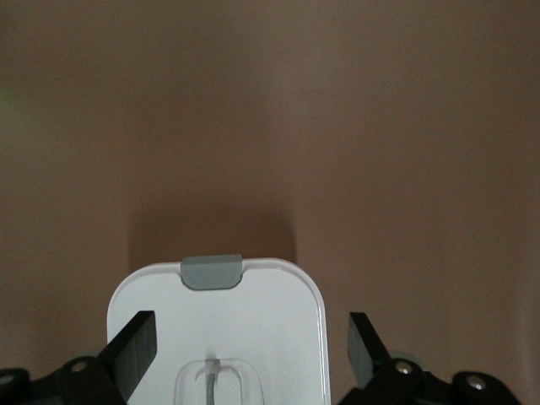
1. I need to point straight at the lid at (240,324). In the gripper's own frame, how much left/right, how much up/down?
24mm to the left and 79mm down
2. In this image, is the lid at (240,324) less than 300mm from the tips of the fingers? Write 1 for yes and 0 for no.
1
